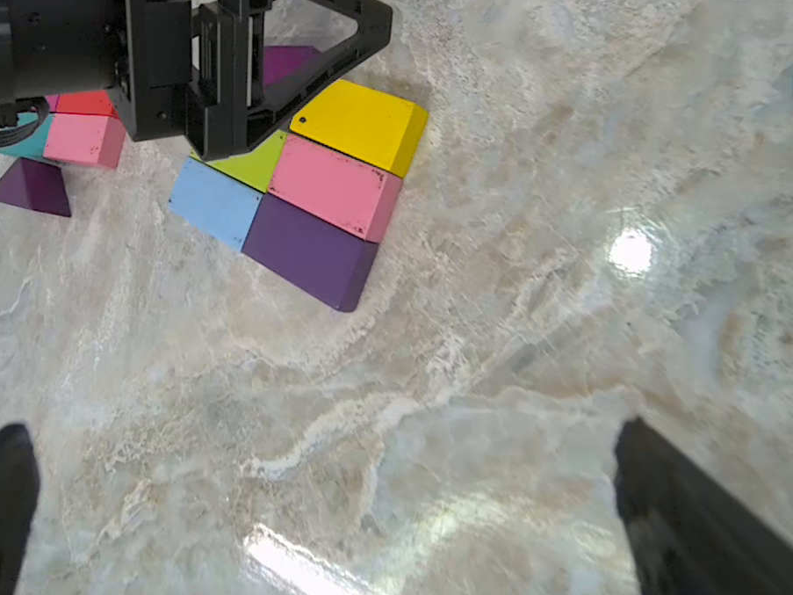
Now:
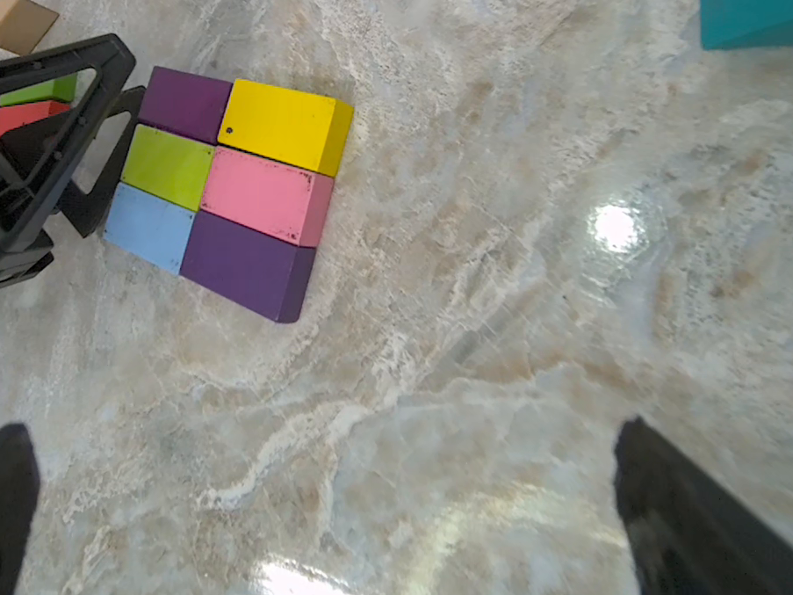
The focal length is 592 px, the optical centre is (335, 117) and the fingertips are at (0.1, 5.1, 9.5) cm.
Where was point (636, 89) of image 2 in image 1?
[721, 131]
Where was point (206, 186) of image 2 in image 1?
[275, 171]
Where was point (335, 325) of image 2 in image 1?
[392, 320]
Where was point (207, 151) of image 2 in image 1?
[279, 137]
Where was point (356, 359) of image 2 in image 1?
[411, 355]
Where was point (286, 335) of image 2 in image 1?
[342, 323]
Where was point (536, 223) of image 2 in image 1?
[606, 249]
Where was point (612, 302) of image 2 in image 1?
[677, 335]
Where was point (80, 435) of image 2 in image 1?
[127, 390]
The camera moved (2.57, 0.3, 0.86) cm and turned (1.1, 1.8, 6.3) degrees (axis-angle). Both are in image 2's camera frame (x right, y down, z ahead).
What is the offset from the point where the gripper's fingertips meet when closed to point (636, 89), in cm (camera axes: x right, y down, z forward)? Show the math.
Match in image 1: (721, 131)
Lens distortion: small
Corrected for the turn = (721, 131) rotated by (-1.1, -1.8, -6.3) degrees = (695, 101)
Disparity in x = 695 - 636 = 59 px
Pixels from centre = 695 - 335 = 360 px
Depth = (focal length * move right - pixels from centre * move ahead) / disparity = (592 * 2.57 - 360 * 0.86) / 59 = (1521.44 - 309.6) / 59 = 1211.84 / 59 = 20.5 cm
Right of the camera = (x - centre x) * depth / focal length = (636 - 335) * 20.5 / 592 = 10.4 cm
Down from the camera = (y - centre y) * depth / focal length = (89 - 117) * 20.5 / 592 = -1.0 cm
From the fingertips = (right, down, depth) - fingertips = (10.4, -1.0, 20.5) - (0.1, 5.1, 9.5) = (10.3, -6.1, 11.0) cm
Between the fingers? no
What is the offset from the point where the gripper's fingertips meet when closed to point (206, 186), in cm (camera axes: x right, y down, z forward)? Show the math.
Match in image 1: (275, 171)
Lens distortion: small
Corrected for the turn = (275, 171) rotated by (-1.1, -1.8, -6.3) degrees = (263, 190)
Disparity in x = 263 - 206 = 57 px
Pixels from centre = 263 - 335 = -72 px
Depth = (focal length * move right - pixels from centre * move ahead) / disparity = (592 * 2.57 - (-72) * 0.86) / 57 = (1521.44 - (-61.92)) / 57 = 1583.36 / 57 = 27.8 cm
Right of the camera: about -6.0 cm
Down from the camera: about 3.0 cm
From the fingertips = (right, down, depth) - fingertips = (-6.0, 3.0, 27.8) - (0.1, 5.1, 9.5) = (-6.1, -2.1, 18.3) cm
Between the fingers? no
